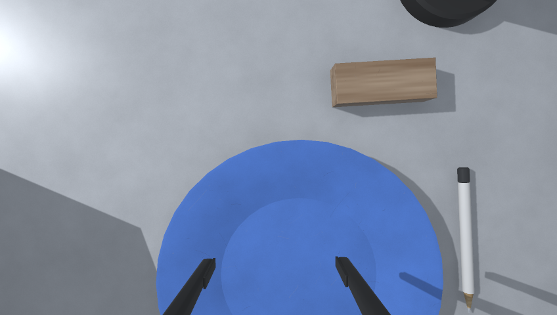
| depth of the block at (383, 82) | 9.2 inches |
| depth of the plate at (298, 233) | 10.1 inches |
| camera-to-pen at (466, 234) distance | 10.0 inches |
| camera range to point (257, 64) | 10.0 inches |
| true distance the plate at (298, 233) to the pen at (466, 234) | 5.9 inches |
| 3D distance between the block at (383, 82) and point (470, 107) | 3.6 inches |
| range to point (263, 50) | 10.0 inches |
| point (243, 153) camera distance | 9.4 inches |
